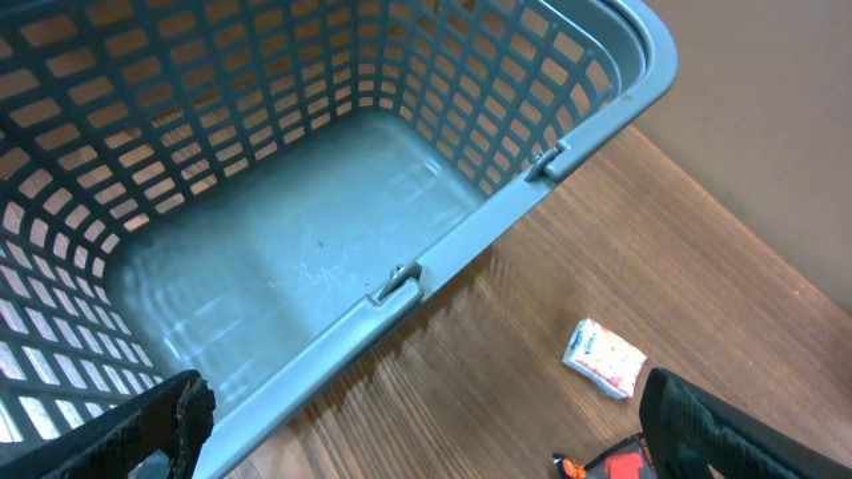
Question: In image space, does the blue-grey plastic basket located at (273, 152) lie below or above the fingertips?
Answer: above

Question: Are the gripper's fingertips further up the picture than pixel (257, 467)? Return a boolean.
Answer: true

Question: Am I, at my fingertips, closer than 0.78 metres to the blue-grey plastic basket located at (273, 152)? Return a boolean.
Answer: true

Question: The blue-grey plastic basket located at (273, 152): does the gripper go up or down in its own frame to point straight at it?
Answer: down

